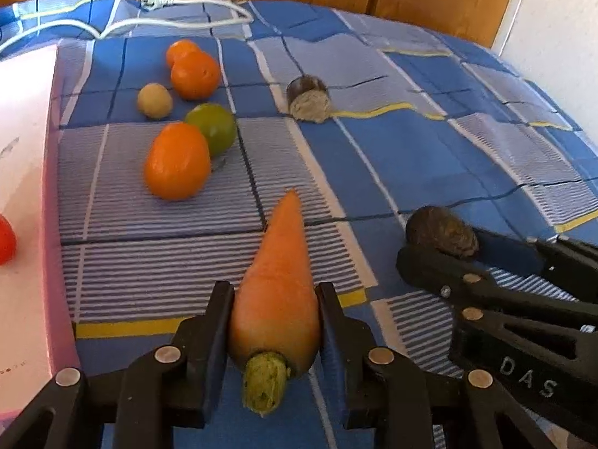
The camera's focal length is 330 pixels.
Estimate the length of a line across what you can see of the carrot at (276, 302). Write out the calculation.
Real size ≈ 2.8 cm
Edges: (232, 307), (316, 298)
Size in the image = √((316 - 232)² + (307 - 298)²) = 84 px
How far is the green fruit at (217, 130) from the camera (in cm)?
20.3
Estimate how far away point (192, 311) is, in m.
0.13
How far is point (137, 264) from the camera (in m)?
0.14
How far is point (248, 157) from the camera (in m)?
0.21
